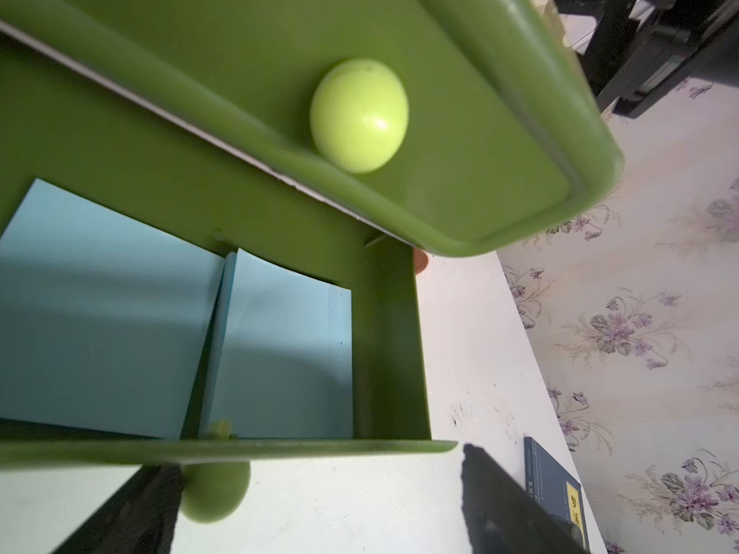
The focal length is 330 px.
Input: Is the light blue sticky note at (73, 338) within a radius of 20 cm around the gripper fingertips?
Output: yes
